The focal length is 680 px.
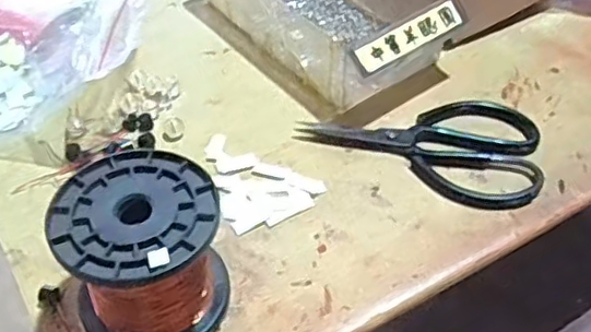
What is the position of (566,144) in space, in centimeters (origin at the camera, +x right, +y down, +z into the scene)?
(21.6, -1.7, 54.6)

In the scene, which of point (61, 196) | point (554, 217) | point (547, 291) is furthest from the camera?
point (547, 291)

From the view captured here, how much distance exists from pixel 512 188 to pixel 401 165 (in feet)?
0.277

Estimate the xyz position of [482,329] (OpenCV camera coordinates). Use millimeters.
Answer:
(324, 284, 1180)

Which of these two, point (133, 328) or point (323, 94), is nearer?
point (133, 328)

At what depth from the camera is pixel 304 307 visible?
0.439m

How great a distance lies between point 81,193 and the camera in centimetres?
39.3

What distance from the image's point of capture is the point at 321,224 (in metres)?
0.488

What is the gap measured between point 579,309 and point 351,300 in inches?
39.39

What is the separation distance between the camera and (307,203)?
0.500m

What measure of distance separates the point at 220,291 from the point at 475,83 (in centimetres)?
30.3

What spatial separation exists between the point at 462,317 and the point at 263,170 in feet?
2.536

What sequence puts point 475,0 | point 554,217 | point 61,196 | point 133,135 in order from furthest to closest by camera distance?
point 475,0 → point 133,135 → point 554,217 → point 61,196

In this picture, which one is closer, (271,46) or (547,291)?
(271,46)

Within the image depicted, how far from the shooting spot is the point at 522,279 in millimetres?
1273

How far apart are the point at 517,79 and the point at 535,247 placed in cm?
79.4

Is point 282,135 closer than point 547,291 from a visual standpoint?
Yes

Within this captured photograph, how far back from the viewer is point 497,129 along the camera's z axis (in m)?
0.555

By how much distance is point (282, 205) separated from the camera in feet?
1.632

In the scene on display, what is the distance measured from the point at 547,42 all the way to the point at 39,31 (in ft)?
1.540

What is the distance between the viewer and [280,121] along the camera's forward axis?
0.560 m

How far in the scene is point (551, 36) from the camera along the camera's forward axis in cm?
64.8

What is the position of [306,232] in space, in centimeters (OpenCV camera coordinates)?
(0.8, 4.7, 48.4)
